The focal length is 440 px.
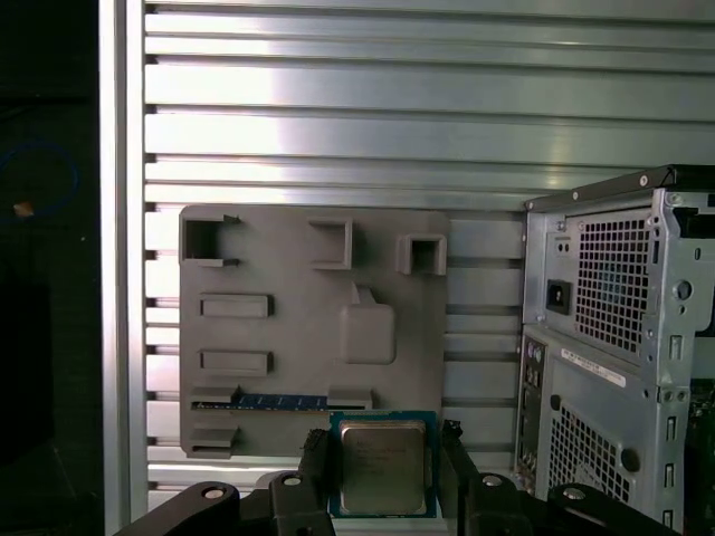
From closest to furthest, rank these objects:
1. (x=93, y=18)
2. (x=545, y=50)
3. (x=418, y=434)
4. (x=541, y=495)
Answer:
1. (x=418, y=434)
2. (x=541, y=495)
3. (x=545, y=50)
4. (x=93, y=18)

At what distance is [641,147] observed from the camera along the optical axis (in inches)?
14.38

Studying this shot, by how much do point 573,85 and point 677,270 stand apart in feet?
0.74

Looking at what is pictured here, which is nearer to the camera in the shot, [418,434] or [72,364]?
[418,434]

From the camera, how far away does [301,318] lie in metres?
0.36

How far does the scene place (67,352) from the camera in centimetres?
122.4

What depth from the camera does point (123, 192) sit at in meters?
0.37

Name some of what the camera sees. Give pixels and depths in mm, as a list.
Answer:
- case [615,336]: 259 mm
- table [336,91]: 361 mm
- memory stick [280,400]: 359 mm
- tray [292,314]: 364 mm
- cpu [382,467]: 141 mm

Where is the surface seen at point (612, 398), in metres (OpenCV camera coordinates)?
(0.138, 0.067, 0.235)

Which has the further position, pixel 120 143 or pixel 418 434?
pixel 120 143

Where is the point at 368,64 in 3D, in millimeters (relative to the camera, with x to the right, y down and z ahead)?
(10, -171, 360)

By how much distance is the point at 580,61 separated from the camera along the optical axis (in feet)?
1.18

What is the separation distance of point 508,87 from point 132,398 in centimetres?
40.9

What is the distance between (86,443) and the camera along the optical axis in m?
1.24

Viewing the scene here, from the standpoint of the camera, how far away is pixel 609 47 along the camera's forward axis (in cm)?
35.9

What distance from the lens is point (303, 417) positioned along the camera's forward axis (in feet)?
1.21

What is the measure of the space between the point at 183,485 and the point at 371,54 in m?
0.40

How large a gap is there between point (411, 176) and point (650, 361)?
22.1cm
